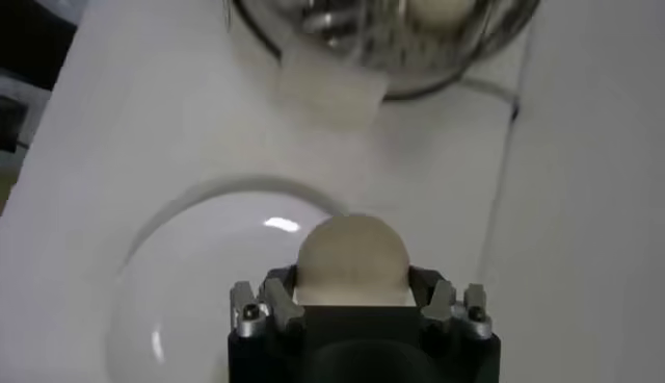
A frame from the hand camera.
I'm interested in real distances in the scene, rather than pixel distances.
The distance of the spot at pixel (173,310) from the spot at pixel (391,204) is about 29.7 cm.
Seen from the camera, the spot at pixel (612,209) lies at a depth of 34.5 cm.
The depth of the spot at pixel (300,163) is 43.7 cm.
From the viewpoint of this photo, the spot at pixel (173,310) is 38.4 cm away.
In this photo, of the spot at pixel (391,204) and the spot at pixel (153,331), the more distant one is the spot at pixel (391,204).
